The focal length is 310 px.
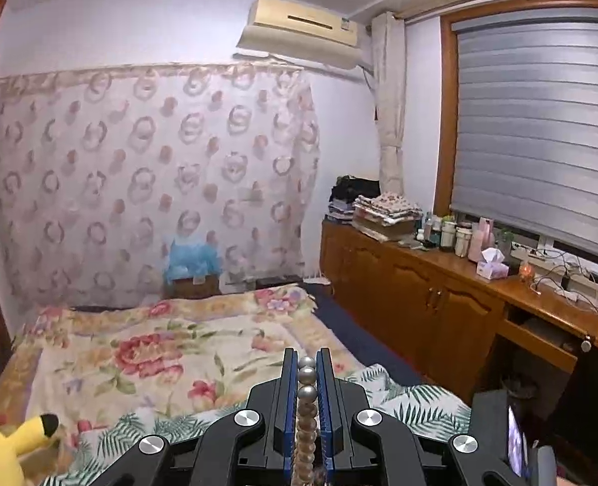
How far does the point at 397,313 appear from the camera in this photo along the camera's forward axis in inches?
66.47

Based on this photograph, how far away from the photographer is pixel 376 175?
2.398 metres

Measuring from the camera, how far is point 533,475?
149 mm

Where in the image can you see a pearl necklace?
(306,442)

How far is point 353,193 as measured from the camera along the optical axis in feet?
6.978

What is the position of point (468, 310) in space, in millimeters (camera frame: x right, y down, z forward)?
(782, 290, 1246)

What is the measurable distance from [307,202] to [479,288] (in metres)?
1.400

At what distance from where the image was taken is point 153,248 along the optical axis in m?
1.886

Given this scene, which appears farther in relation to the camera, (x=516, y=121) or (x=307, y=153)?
(x=307, y=153)

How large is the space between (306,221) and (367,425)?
2286 millimetres

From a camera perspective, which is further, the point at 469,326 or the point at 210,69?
the point at 210,69

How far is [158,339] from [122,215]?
1.045 m

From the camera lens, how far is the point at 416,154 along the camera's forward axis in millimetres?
2018

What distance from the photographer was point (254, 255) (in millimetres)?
2180

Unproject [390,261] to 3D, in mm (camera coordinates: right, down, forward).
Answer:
(531, 100, 1736)

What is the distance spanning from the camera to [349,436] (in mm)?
69

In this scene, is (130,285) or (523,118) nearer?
(523,118)

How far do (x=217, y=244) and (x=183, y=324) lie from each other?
947 millimetres
